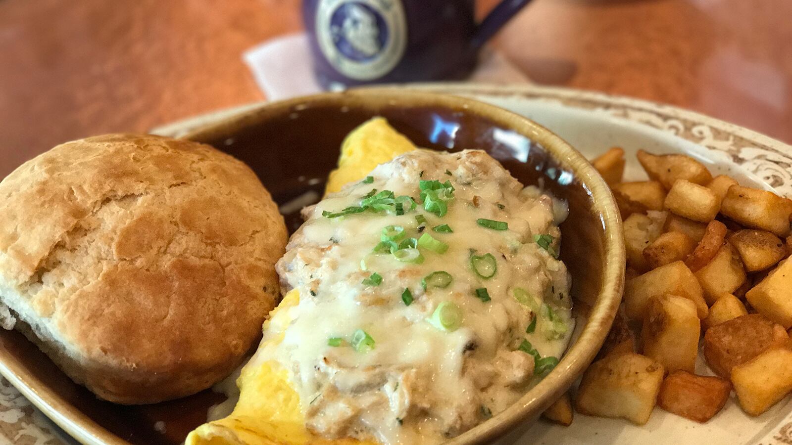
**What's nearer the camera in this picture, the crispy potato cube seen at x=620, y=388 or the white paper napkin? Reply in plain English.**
The crispy potato cube, it seems.

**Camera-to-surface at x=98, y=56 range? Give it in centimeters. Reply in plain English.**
The surface at x=98, y=56 sits about 54.4 cm away.

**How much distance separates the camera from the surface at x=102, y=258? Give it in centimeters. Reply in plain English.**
Approximately 25.9 cm.

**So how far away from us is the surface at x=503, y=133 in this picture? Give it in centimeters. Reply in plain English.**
It's roughly 32.0 cm from the lens.

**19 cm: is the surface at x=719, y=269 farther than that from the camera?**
Yep

